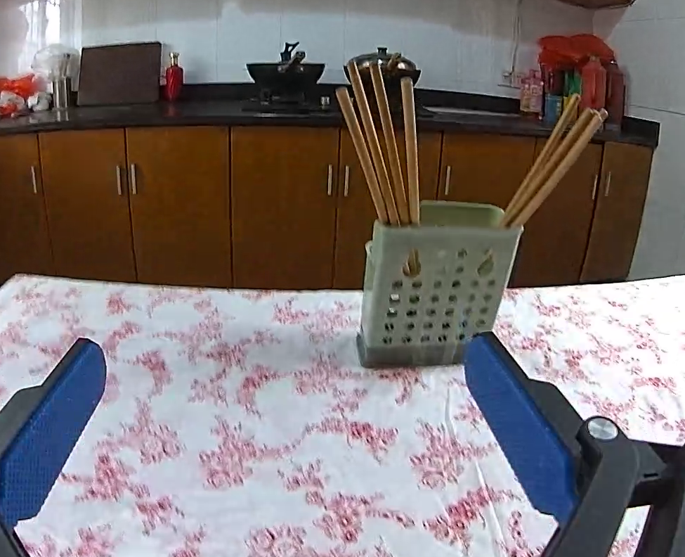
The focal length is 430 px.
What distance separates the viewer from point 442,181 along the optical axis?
1.52m

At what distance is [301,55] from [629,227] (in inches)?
65.84

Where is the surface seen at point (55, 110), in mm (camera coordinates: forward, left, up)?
(1523, 1277, 724)

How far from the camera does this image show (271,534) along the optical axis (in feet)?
0.75

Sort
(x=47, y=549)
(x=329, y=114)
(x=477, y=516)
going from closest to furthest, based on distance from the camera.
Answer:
(x=47, y=549)
(x=477, y=516)
(x=329, y=114)

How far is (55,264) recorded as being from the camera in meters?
1.45

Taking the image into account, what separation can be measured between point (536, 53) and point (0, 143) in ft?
8.26

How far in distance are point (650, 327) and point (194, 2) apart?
201.4 centimetres

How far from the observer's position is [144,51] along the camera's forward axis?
159.3cm

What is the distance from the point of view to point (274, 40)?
5.594ft

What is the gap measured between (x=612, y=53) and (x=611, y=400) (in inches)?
85.72

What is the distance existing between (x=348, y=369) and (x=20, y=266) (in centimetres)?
167.9

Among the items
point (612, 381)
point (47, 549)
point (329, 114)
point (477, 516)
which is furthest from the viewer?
point (329, 114)

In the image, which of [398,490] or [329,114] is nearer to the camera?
[398,490]

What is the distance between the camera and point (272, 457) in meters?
0.29

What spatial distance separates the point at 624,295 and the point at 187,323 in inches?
23.55

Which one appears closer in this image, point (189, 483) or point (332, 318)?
point (189, 483)

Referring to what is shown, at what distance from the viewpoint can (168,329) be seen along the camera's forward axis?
1.348 feet

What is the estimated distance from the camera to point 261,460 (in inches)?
11.19

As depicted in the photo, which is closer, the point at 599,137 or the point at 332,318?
the point at 332,318

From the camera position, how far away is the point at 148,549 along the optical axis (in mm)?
200

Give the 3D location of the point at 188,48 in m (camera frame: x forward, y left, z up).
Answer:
(1.661, 0.679, 1.027)

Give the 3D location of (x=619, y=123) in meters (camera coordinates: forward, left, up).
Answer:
(1.745, -1.415, 0.696)
